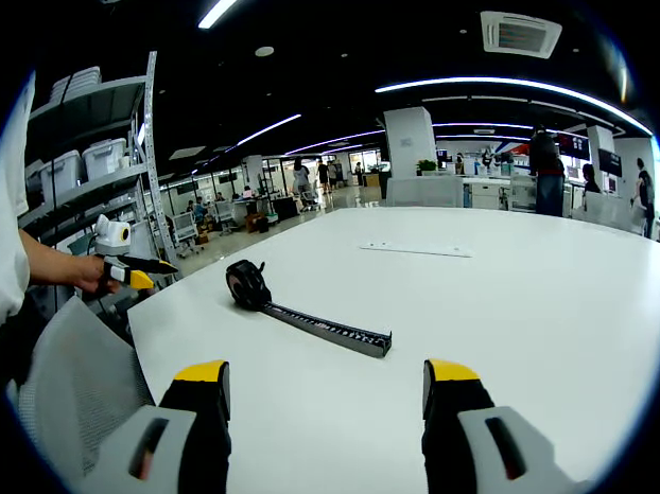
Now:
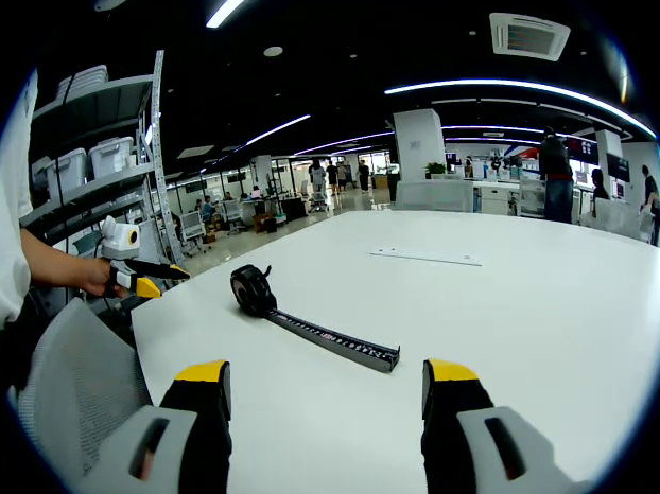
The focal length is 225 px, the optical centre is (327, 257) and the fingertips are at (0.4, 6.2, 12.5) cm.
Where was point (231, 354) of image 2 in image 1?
[229, 347]
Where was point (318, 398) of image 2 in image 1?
[315, 384]
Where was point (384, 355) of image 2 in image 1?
[377, 341]
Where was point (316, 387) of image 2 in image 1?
[312, 374]
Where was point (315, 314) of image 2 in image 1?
[309, 305]
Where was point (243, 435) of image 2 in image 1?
[242, 432]
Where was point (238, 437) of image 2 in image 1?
[236, 435]
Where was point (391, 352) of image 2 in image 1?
[383, 337]
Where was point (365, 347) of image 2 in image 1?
[358, 334]
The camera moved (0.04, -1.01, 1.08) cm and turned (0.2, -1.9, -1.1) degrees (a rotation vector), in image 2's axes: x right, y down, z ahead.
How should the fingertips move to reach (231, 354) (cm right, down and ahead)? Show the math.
Match in image 1: (229, 347)
Lens distortion: too large to triangulate
Depth: about 28.6 cm
Right of the camera: about -14.0 cm
Down from the camera: about 14.2 cm
From the fingertips = (right, down, depth) - fingertips = (-14.0, 14.2, 28.6) - (0.4, 6.2, 12.5) = (-14.4, 8.0, 16.1) cm
Is that point where the fingertips would close? no
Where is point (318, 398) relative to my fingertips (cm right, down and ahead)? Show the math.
Match in image 1: (315, 384)
Lens distortion: too large to triangulate
Depth: about 20.6 cm
Right of the camera: about -0.9 cm
Down from the camera: about 15.0 cm
From the fingertips = (right, down, depth) - fingertips = (-0.9, 15.0, 20.6) - (0.4, 6.2, 12.5) = (-1.3, 8.8, 8.1) cm
Is that point where the fingertips would close? no
